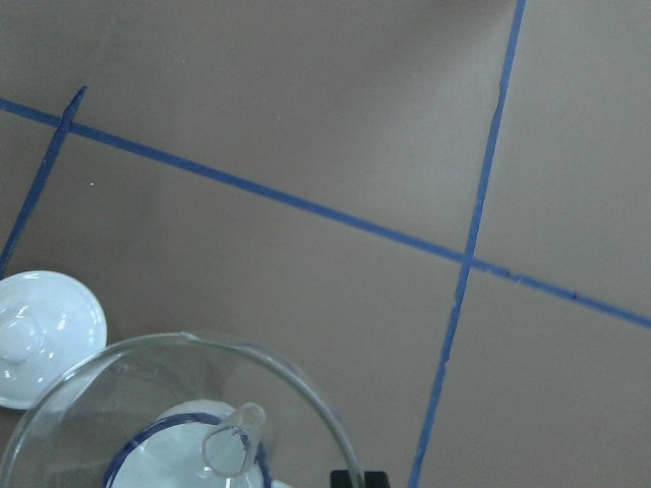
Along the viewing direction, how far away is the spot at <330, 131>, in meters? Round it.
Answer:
0.47 m.
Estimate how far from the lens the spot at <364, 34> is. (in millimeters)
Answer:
493 mm.
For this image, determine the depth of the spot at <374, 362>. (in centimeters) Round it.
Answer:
The spot at <374, 362> sits about 44 cm away.
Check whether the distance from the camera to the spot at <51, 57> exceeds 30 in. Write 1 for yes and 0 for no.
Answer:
0
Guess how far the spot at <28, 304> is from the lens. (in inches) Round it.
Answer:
The depth is 15 in.
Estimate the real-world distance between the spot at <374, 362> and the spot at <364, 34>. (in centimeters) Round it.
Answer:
approx 33 cm
